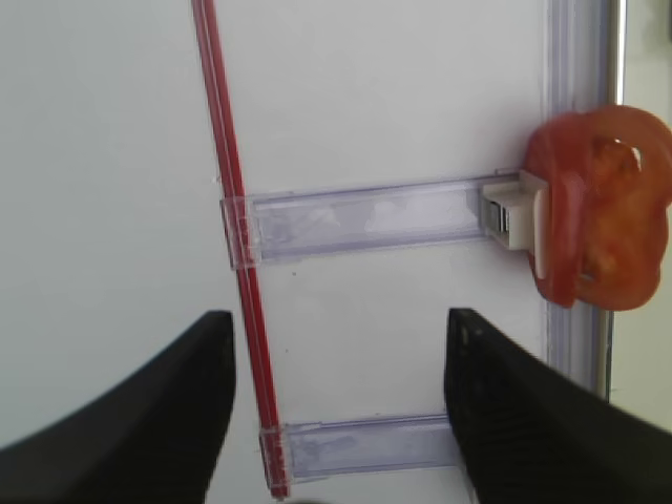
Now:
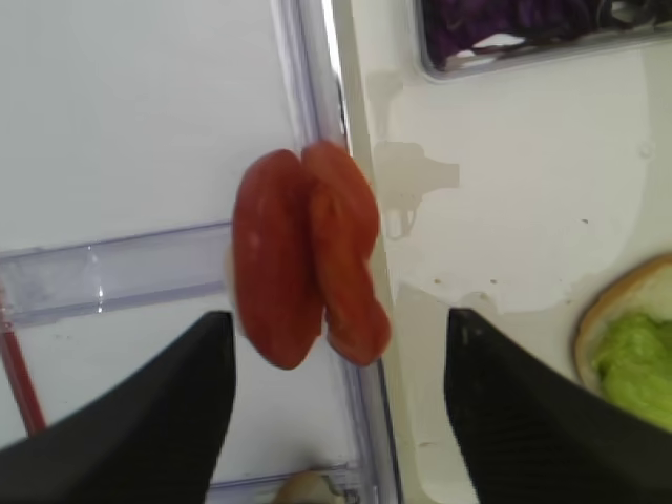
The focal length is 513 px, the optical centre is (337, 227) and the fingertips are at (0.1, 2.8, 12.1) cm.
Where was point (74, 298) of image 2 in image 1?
[317, 241]
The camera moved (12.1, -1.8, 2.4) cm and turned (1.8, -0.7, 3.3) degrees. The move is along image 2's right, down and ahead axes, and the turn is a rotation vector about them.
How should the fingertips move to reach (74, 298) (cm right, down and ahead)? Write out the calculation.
Match in image 1: (317, 241)
Lens distortion: small
Corrected for the turn = (317, 241) rotated by (-1.8, 0.7, -3.3) degrees = (325, 258)
Parallax in x = 325 - 74 = 251 px
Pixels from centre = 325 - 337 = -12 px
Depth = (focal length · move right - pixels from centre · move ahead) / parallax = (513 · 12.1 - (-12) · 2.4) / 251 = (6207.3 - (-28.8)) / 251 = 6236.1 / 251 = 24.8 cm
Right of the camera ≈ -12.5 cm
Down from the camera ≈ 3.4 cm
Offset = (right, down, depth) - fingertips = (-12.5, 3.4, 24.8) - (0.1, 2.8, 12.1) = (-12.6, 0.6, 12.7) cm
Between the fingers? no
